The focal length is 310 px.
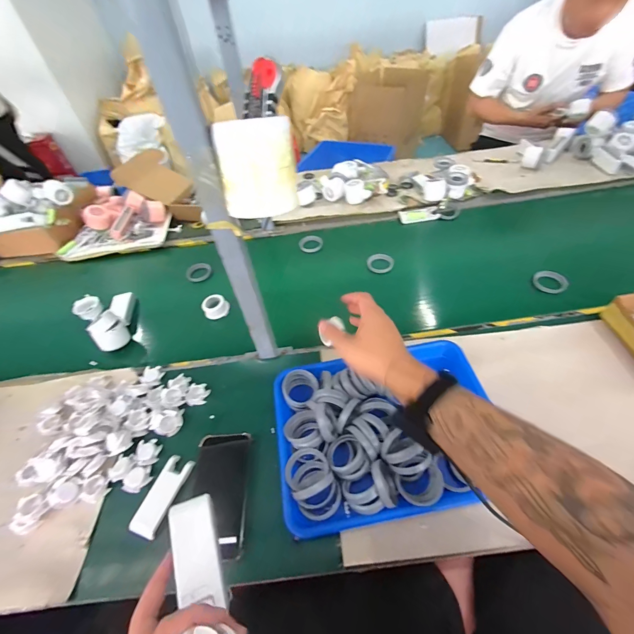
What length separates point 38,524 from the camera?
1.513 feet

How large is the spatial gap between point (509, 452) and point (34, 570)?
0.62 metres

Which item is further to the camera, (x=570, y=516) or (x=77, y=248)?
(x=77, y=248)

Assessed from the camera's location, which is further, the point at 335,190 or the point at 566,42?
the point at 566,42

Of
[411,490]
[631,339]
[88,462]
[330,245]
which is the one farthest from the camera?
[330,245]

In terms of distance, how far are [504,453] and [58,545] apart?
59.5 centimetres

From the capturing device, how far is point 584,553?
0.23 metres

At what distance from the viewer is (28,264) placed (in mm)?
946

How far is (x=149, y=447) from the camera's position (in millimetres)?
515

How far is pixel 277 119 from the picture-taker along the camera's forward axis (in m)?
0.30

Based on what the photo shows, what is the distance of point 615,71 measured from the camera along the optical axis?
1.34 metres

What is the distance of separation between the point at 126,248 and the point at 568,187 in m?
1.33

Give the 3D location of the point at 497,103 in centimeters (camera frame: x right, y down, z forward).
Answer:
(87.2, -103.3, 150.8)

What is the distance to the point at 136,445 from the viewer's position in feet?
1.71

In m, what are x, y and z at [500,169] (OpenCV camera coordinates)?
(0.634, -0.511, 1.076)

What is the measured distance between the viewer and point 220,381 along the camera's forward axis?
0.58m

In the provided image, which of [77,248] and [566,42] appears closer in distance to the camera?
[77,248]

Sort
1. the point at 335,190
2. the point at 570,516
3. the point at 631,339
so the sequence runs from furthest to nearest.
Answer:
the point at 335,190, the point at 631,339, the point at 570,516

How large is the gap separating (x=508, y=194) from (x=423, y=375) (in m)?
0.86

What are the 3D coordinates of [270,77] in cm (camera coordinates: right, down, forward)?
(-4.8, -24.7, 32.1)

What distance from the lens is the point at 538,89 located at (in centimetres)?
139.5

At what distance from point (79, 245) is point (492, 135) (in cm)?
191.1

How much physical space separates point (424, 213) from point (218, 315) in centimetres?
64.4
